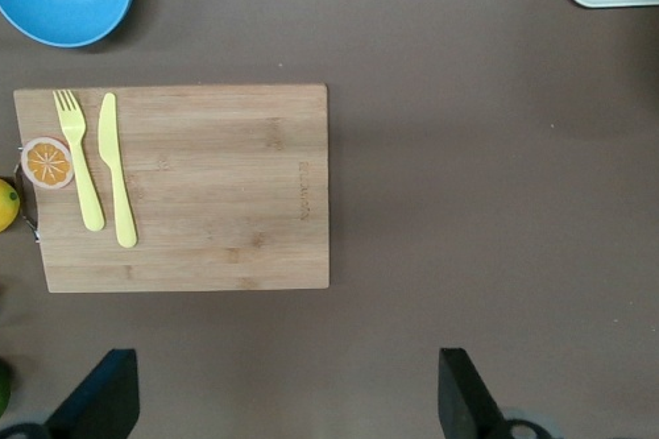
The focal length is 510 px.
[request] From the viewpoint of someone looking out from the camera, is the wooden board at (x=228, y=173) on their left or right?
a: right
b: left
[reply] b
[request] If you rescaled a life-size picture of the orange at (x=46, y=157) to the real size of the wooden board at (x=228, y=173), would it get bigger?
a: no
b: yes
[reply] b
